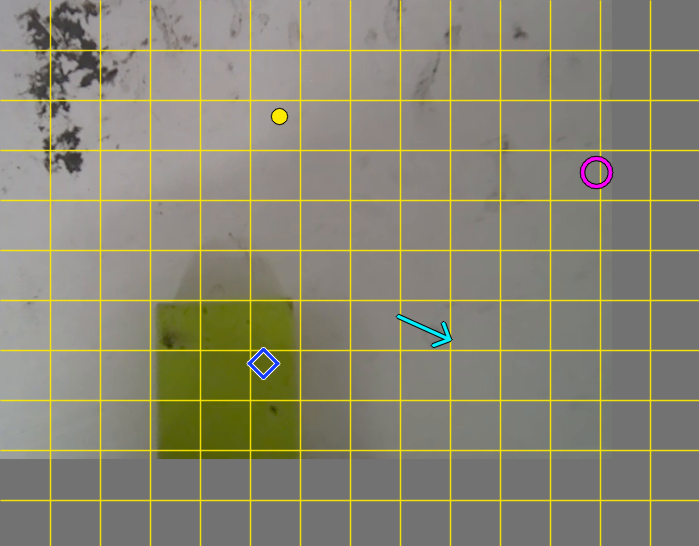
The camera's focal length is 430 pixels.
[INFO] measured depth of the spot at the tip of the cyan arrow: 10.6 cm
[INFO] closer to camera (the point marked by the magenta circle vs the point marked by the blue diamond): the point marked by the blue diamond
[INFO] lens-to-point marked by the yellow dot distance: 11.3 cm
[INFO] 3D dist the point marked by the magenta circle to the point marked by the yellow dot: 7.6 cm
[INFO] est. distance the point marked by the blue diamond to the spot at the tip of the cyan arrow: 4.6 cm
